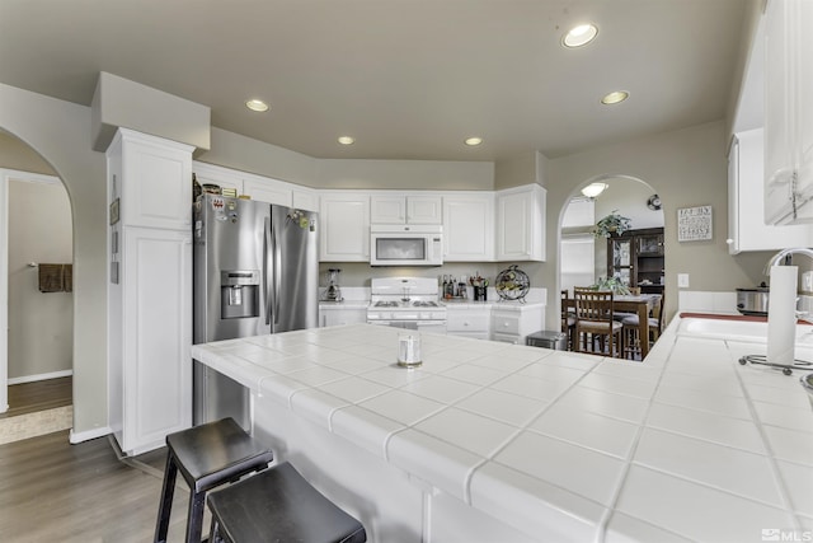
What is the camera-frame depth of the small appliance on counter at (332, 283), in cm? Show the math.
Edges: (333, 268), (333, 302)
Physical size across the line of sight ≈ 39.1 cm
Apparent size = 302 − 268 = 34 px
Focal length ≈ 350 px
Distance from the camera = focal length × physical size / apparent size = 350 × 39.1 / 34 = 402.5 cm
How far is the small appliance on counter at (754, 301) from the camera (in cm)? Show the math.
Edges: (763, 282), (763, 316)
Physical size across the line of sight ≈ 23.9 cm
Apparent size = 316 − 282 = 34 px
Distance from the camera = focal length × physical size / apparent size = 350 × 23.9 / 34 = 246.0 cm
